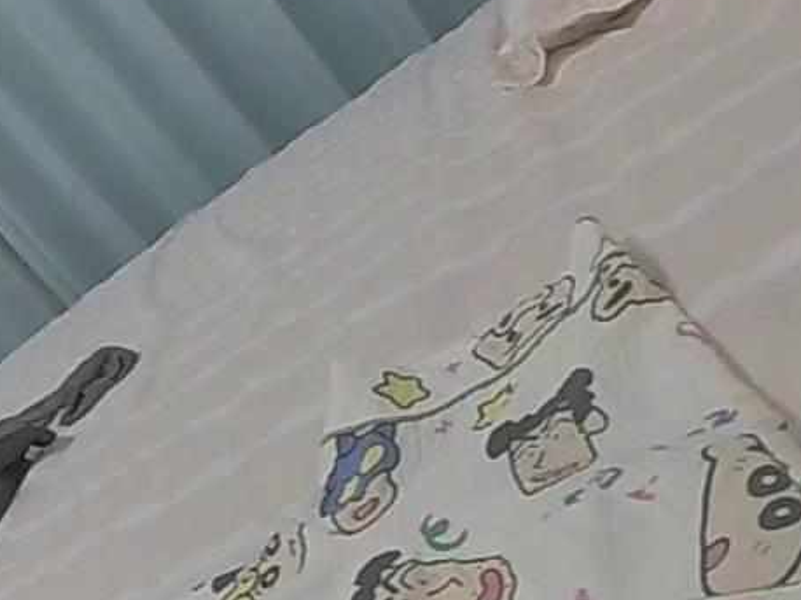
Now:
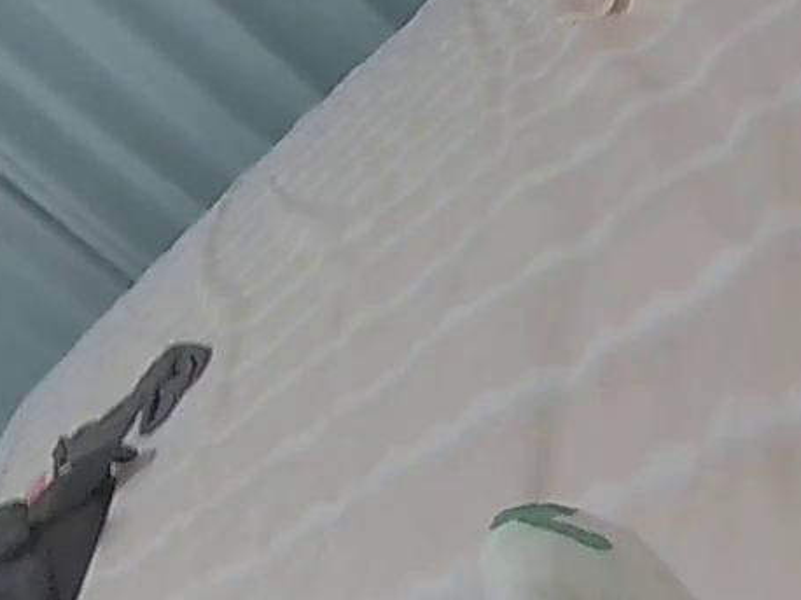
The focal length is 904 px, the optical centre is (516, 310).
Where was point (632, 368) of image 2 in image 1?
[499, 338]
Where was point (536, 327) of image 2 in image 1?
[429, 317]
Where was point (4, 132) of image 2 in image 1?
out of view
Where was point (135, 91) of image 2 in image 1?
[100, 127]
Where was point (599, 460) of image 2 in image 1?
[459, 403]
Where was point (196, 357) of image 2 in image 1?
[124, 359]
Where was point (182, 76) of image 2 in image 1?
[148, 118]
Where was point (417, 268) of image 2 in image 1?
[338, 280]
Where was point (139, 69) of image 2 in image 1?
[107, 106]
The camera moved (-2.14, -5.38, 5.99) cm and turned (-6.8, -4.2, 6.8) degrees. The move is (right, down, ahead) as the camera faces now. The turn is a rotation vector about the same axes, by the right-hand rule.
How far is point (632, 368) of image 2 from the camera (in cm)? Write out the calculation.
Same point in image 1: (499, 338)
Lens distortion: small
Corrected for the turn = (499, 338) rotated by (6.8, 4.2, -6.8) degrees = (562, 229)
Parallax in y = 229 - 368 = -139 px
Pixels from centre = 229 - 310 = -81 px
Depth = (focal length * move down - pixels from centre * move ahead) / parallax = (904 * (-5.38) - (-81) * 5.99) / (-139) = (-4863.52 - (-485.19)) / (-139) = -4378.33 / (-139) = 31.5 cm
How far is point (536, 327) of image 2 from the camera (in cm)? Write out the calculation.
Same point in image 1: (429, 317)
Lens distortion: small
Corrected for the turn = (429, 317) rotated by (6.8, 4.2, -6.8) degrees = (490, 216)
Parallax in y = 216 - 327 = -111 px
Pixels from centre = 216 - 310 = -94 px
Depth = (focal length * move down - pixels from centre * move ahead) / parallax = (904 * (-5.38) - (-94) * 5.99) / (-111) = (-4863.52 - (-563.06)) / (-111) = -4300.46 / (-111) = 38.7 cm
